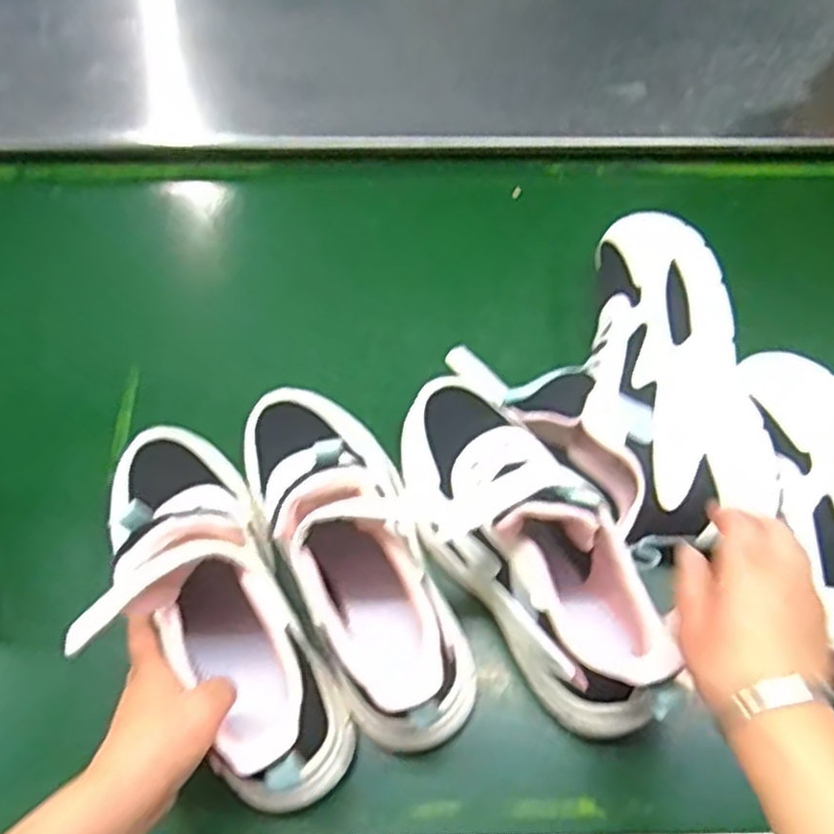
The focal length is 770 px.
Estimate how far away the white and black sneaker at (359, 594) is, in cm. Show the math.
Opposite edges: (280, 387), (434, 750)
Actual size across the view ≈ 25.1 cm
Size in pixels = √((434 - 280)² + (750 - 387)²) = 394 px
Depth = focal length · actual size / size in pixels = 770 · 25.1 / 394 = 49.1 cm
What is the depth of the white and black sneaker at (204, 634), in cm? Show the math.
Opposite edges: (149, 429), (302, 809)
Actual size across the view ≈ 24.9 cm
Size in pixels = √((302 - 149)² + (809 - 429)²) = 410 px
Depth = focal length · actual size / size in pixels = 770 · 24.9 / 410 = 46.8 cm
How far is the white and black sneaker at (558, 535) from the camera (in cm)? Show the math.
Opposite edges: (419, 393), (654, 711)
Actual size across the view ≈ 25.1 cm
Size in pixels = √((654 - 419)² + (711 - 393)²) = 395 px
Depth = focal length · actual size / size in pixels = 770 · 25.1 / 395 = 48.9 cm
